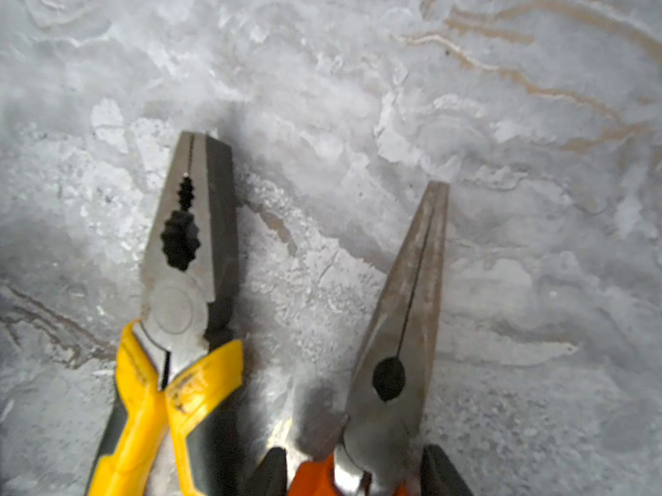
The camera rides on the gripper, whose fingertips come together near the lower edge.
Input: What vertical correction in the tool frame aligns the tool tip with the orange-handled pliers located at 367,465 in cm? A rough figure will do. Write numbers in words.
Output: Up by one centimetre.
